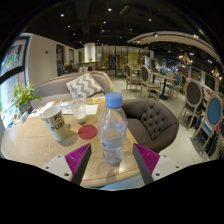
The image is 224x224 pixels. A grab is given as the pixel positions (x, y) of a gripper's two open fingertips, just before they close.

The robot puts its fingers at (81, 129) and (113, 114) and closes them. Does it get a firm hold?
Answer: No

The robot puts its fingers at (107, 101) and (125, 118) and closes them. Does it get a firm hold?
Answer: Yes

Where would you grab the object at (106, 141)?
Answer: [[98, 113], [124, 104]]

